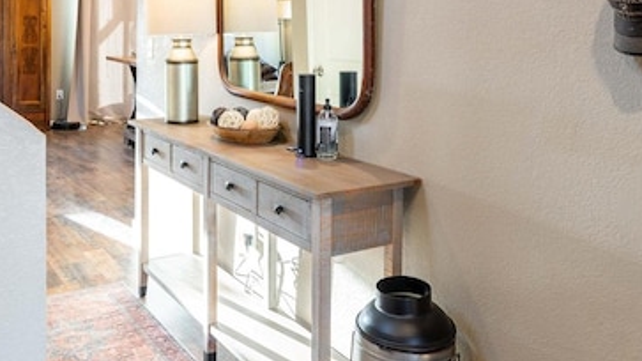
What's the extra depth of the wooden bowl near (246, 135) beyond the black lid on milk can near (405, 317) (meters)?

Just about 0.95 m.

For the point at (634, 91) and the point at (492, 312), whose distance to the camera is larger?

The point at (492, 312) is deeper.

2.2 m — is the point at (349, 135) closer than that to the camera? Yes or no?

No

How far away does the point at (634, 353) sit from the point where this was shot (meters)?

I'd estimate 2.12 m.

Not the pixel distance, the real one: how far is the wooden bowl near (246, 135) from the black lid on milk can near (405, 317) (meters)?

Estimated: 1.17 m.

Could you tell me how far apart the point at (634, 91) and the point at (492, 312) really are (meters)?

About 0.86 m.

